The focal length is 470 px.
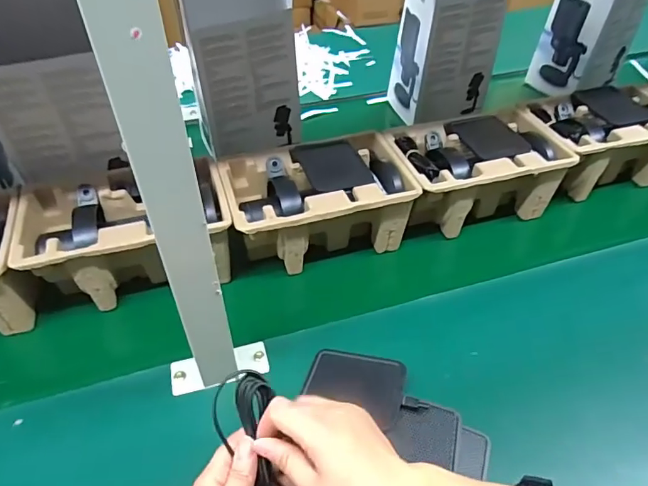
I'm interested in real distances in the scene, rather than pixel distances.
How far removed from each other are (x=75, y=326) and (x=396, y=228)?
0.411 metres

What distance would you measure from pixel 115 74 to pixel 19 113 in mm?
383

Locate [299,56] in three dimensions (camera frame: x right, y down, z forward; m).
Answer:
(-0.055, -0.417, 1.055)

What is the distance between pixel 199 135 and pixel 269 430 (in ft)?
2.025

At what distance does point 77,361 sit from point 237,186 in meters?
0.285

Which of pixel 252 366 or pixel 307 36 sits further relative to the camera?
pixel 307 36

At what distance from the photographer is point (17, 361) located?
0.530 metres

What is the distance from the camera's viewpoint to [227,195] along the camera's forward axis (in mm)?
552

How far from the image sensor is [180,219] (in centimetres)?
33.9

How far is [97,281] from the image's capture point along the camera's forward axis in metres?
0.521

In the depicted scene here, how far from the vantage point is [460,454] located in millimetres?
431

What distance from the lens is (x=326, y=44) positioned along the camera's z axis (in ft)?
3.676

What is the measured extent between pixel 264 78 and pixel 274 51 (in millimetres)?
40

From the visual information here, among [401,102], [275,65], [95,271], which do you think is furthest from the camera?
[401,102]

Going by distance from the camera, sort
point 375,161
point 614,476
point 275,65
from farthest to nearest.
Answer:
point 275,65, point 375,161, point 614,476

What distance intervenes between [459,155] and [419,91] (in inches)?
9.01

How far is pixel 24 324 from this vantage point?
530mm

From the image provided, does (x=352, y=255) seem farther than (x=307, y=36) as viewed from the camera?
No

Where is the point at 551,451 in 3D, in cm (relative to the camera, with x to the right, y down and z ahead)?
(22.0, 20.1, 45.7)

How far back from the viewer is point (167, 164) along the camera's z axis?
0.310m

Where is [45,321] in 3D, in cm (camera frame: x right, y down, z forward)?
(-32.3, 9.1, 54.8)

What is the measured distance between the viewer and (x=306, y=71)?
1007mm

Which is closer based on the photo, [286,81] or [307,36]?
[286,81]
